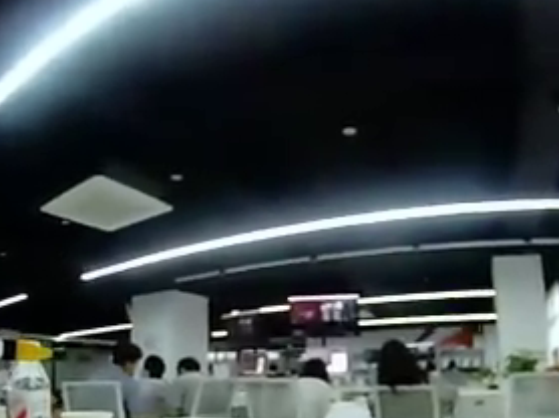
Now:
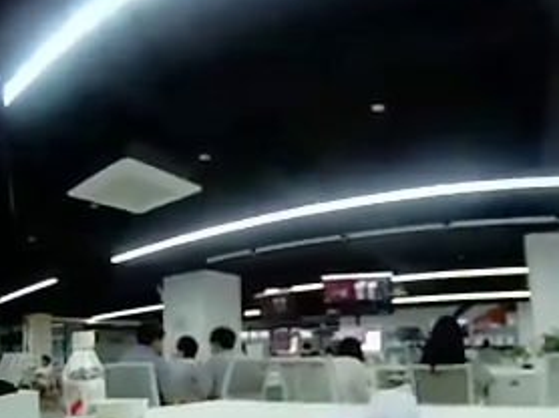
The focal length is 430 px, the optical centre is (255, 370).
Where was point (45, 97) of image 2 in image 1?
[25, 109]
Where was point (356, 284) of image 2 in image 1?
[323, 305]
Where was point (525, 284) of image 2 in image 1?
[492, 306]
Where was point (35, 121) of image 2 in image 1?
[13, 133]
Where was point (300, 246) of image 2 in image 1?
[268, 267]
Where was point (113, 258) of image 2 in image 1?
[83, 275]
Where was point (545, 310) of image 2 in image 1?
[512, 332]
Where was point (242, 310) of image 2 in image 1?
[209, 331]
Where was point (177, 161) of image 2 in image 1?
[150, 180]
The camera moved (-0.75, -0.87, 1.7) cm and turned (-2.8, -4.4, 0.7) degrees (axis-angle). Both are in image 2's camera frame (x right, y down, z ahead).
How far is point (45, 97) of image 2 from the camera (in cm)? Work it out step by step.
In image 1: (25, 109)
Lens distortion: too large to triangulate
Depth by eye ≈ 229.4 cm
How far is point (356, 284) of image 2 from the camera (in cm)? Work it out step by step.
In image 1: (323, 305)
Lens distortion: small
Without the rotation = (323, 305) rotated by (2.8, 4.4, -0.7) degrees = (357, 281)
Disparity in y = 281 − 284 = -3 px, too small to triangulate
Depth by eye ≈ 363.5 cm
